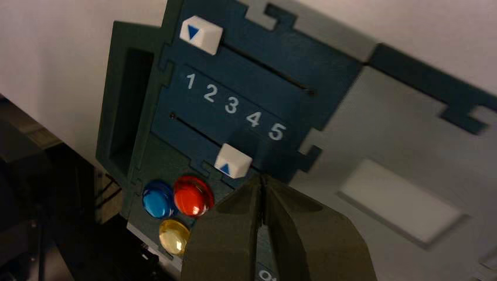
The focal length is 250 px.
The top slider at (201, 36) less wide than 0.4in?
No.
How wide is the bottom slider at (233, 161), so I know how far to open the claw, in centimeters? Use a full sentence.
The estimated width of the bottom slider at (233, 161) is 2.0cm.
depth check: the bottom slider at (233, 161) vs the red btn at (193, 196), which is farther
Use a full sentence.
In terms of distance to the camera, between the bottom slider at (233, 161) and the red btn at (193, 196) the larger belongs to the red btn.
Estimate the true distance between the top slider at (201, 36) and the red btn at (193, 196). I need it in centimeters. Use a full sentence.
The distance of the top slider at (201, 36) from the red btn at (193, 196) is about 10.2cm.
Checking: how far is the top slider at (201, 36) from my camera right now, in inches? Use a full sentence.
The top slider at (201, 36) sits 4.8in from the camera.
